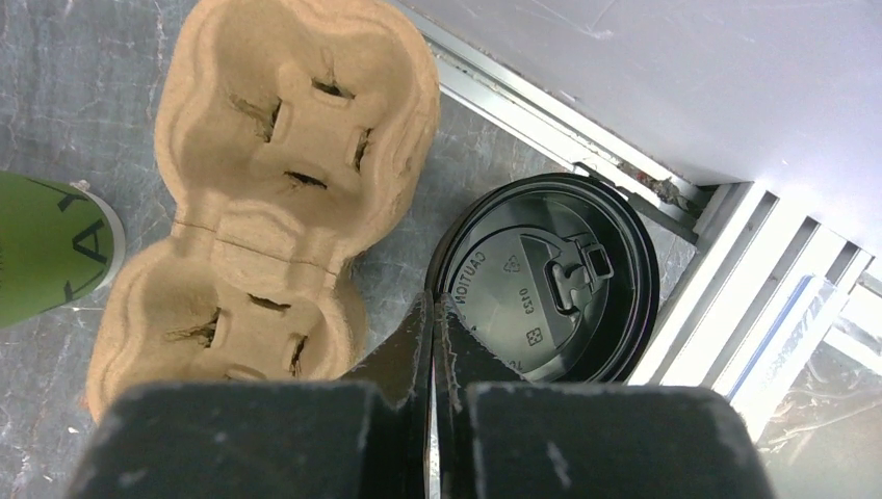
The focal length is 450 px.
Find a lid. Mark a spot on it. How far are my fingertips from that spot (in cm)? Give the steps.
Where the fingertips would meet: pixel (434, 301), depth ≈ 15.0 cm
Lid: pixel (543, 265), depth ≈ 17.3 cm
Forward = object depth - fingertip depth = 17.3 - 15.0 = 2.3 cm
Right of the fingertips ≈ 4.2 cm
Down from the fingertips ≈ -1.1 cm
Distance = √(forward² + right² + down²) = √(2.3² + 4.2² + (-1.1)²) = 4.9 cm
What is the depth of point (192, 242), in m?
0.183
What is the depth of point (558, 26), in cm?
22.3
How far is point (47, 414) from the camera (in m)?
0.263
